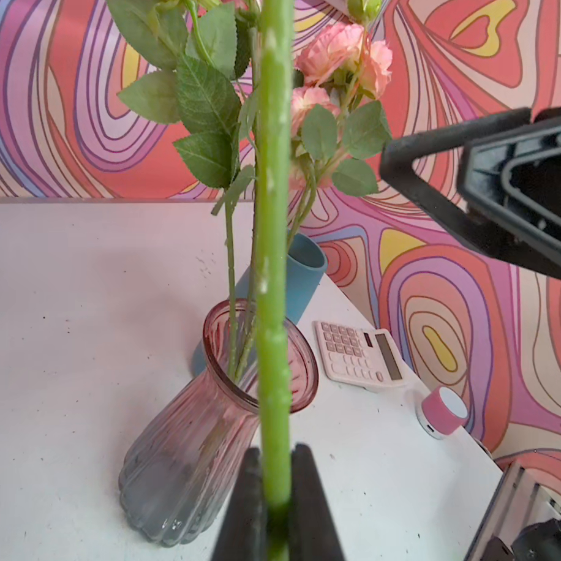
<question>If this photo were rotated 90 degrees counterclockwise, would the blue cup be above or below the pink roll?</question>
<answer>below</answer>
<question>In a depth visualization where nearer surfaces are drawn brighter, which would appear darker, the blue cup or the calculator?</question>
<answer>the calculator</answer>
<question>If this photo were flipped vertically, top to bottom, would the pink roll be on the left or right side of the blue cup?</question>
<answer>right</answer>
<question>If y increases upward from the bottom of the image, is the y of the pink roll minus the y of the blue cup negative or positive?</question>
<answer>negative</answer>
